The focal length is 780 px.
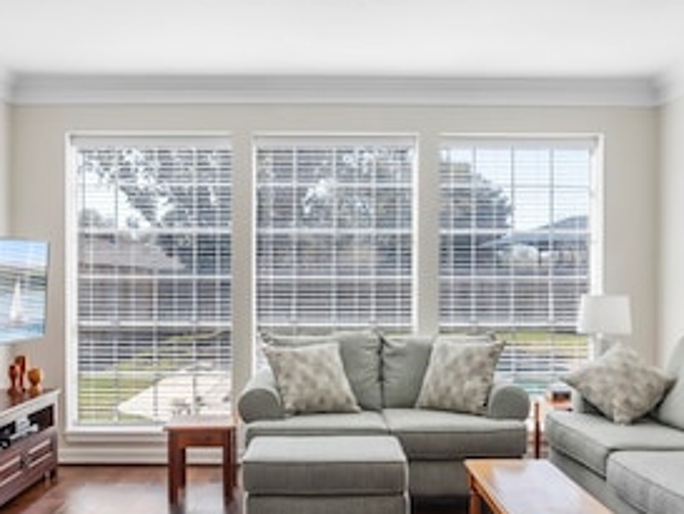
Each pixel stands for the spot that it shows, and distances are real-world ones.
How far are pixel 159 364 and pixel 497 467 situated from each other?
9.69 feet

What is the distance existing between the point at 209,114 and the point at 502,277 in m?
2.50

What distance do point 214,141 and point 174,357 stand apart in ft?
5.39

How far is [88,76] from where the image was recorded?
225 inches

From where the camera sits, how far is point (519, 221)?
594 centimetres

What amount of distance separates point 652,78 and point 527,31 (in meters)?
1.61

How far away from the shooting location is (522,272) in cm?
593

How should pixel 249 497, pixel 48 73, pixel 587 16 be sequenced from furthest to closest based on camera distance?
pixel 48 73 → pixel 587 16 → pixel 249 497

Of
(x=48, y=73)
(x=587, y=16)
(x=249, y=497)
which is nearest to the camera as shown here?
(x=249, y=497)

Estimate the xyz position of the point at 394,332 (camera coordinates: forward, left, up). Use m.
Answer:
(5.73, -0.39, -0.56)

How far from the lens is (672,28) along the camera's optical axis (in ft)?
15.1

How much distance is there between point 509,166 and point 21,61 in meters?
3.54

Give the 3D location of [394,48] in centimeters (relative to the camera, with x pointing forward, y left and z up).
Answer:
(499, -33, 130)

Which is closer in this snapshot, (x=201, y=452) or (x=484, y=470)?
(x=484, y=470)

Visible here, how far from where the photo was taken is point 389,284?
19.4 ft

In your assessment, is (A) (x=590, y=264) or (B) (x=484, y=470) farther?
(A) (x=590, y=264)

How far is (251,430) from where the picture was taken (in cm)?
459

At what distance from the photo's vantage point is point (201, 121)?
579 cm

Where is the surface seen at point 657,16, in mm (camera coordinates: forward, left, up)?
(4385, -1749, 1322)

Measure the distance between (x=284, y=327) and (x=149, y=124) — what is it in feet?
5.88

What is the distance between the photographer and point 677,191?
553cm

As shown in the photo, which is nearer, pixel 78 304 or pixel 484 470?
pixel 484 470

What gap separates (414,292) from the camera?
5858mm
